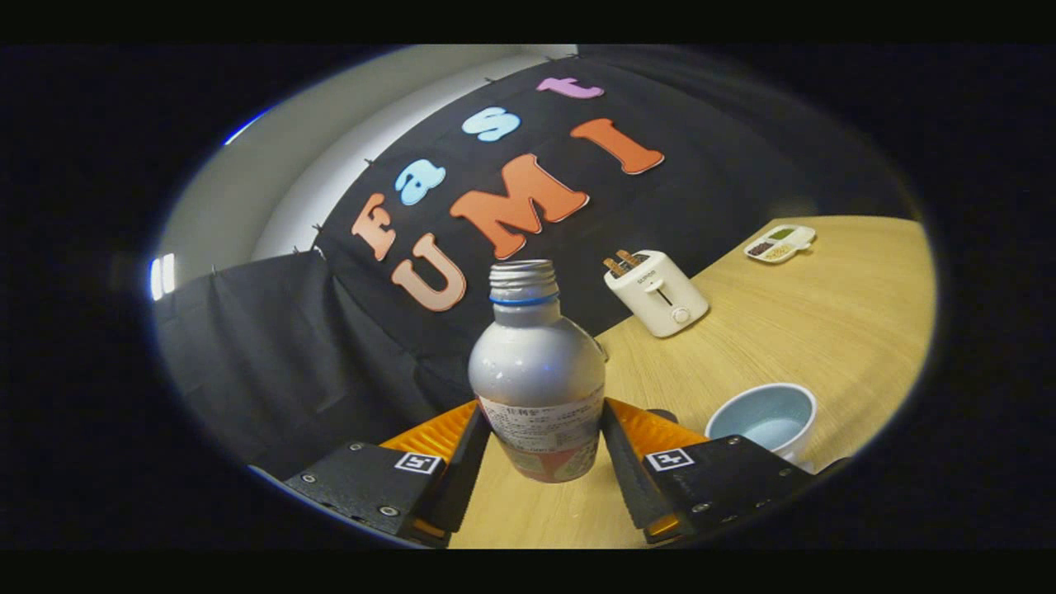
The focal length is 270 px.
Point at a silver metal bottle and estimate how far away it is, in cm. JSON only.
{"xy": [536, 375], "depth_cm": 10.0}
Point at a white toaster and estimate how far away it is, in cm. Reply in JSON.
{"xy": [657, 291], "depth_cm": 41.4}
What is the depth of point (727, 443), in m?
0.066
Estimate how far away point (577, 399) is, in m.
0.104
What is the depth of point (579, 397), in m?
0.104
